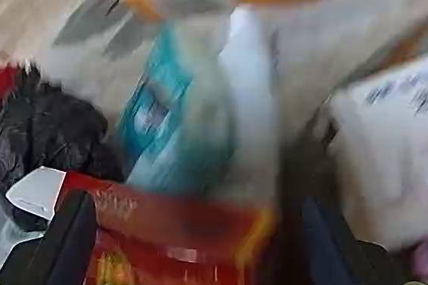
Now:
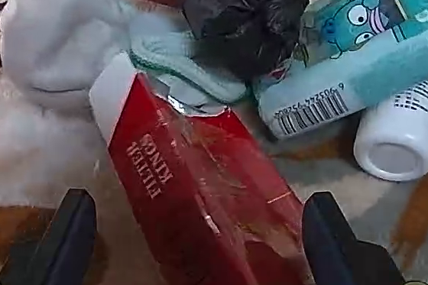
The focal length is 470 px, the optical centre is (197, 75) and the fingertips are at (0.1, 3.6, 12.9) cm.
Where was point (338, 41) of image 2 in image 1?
[137, 158]
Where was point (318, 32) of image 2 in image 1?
[124, 149]
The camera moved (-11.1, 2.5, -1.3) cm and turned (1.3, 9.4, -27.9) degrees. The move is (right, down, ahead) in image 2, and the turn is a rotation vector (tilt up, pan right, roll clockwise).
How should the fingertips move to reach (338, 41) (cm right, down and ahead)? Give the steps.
In image 1: (137, 158)
Lens distortion: small
Without the rotation = (137, 158) rotated by (-1.3, -9.4, 27.9) degrees = (22, 114)
Disparity in x = 22 − 338 = -316 px
Pixels from centre = 22 − 197 = -175 px
Depth = (focal length × move right − pixels from centre × move ahead) / disparity = (470 × (-11.1) − (-175) × (-1.3)) / (-316) = (-5217 − 227.5) / (-316) = -5444.5 / (-316) = 17.2 cm
Right of the camera ≈ 5.4 cm
Down from the camera ≈ -1.3 cm
Offset = (right, down, depth) − fingertips = (5.4, -1.3, 17.2) − (0.1, 3.6, 12.9) = (5.3, -4.9, 4.3) cm
Between the fingers? no
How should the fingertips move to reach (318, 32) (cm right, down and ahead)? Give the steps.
In image 1: (124, 149)
Lens distortion: small
Without the rotation = (124, 149) rotated by (-1.3, -9.4, 27.9) degrees = (14, 99)
Disparity in x = 14 − 318 = -304 px
Pixels from centre = 14 − 197 = -183 px
Depth = (focal length × move right − pixels from centre × move ahead) / disparity = (470 × (-11.1) − (-183) × (-1.3)) / (-304) = (-5217 − 237.9) / (-304) = -5454.9 / (-304) = 17.9 cm
Right of the camera = (x − centre x) × depth / focal length = (318 − 197) × 17.9 / 470 = 4.6 cm
Down from the camera = (y − centre y) × depth / focal length = (32 − 75) × 17.9 / 470 = -1.6 cm
Offset = (right, down, depth) − fingertips = (4.6, -1.6, 17.9) − (0.1, 3.6, 12.9) = (4.5, -5.2, 5.0) cm
Between the fingers? no
